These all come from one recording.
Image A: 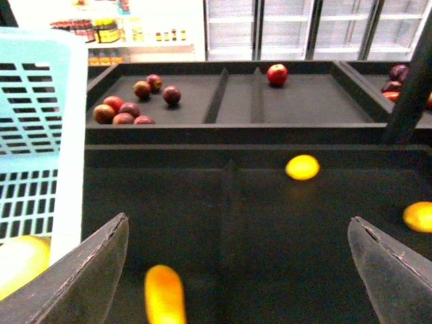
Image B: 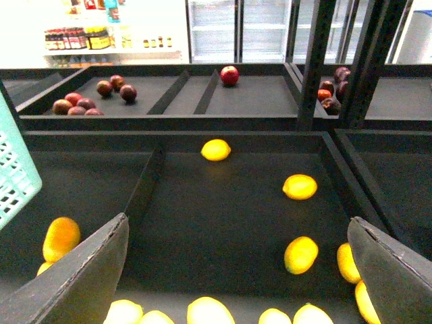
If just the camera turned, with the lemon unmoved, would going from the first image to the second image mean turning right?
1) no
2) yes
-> 2
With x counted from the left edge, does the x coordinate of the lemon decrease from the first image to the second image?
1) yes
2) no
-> 1
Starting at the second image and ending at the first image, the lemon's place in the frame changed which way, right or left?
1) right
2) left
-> 1
